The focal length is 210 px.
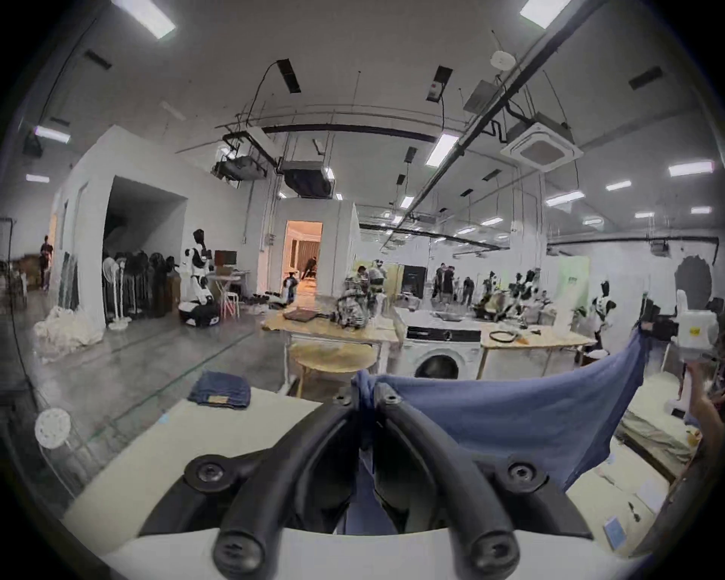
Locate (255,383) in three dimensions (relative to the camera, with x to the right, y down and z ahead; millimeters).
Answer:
(-1062, 911, 1829)

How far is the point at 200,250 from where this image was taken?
108.60 inches

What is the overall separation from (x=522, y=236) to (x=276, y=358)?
7.051 meters

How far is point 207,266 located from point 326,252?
11.834ft

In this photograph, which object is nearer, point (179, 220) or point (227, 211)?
point (179, 220)

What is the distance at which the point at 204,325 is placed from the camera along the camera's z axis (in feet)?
9.426

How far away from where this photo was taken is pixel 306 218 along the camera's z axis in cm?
606.1

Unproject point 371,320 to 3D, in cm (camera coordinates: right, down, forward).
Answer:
(7.6, 25.4, 181.0)

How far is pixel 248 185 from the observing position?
517.7cm

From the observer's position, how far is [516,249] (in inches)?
220.67

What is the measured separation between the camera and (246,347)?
8.487ft

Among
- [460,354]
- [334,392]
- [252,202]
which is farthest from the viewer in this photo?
[252,202]

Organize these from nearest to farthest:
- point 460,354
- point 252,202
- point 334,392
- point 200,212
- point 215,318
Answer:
point 460,354 < point 334,392 < point 215,318 < point 200,212 < point 252,202

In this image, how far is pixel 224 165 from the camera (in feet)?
13.116

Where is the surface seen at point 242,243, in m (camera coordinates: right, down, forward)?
(-3.390, -1.324, 5.359)

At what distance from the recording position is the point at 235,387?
31.67 inches

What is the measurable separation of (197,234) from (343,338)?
3.083 m

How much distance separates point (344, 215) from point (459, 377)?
5.612 m

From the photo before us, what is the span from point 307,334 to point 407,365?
2.363 ft

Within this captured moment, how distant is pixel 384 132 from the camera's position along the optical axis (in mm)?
3212

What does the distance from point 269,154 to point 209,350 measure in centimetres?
389.3

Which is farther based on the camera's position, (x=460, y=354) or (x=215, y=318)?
(x=215, y=318)

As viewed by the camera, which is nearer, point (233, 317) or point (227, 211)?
point (233, 317)
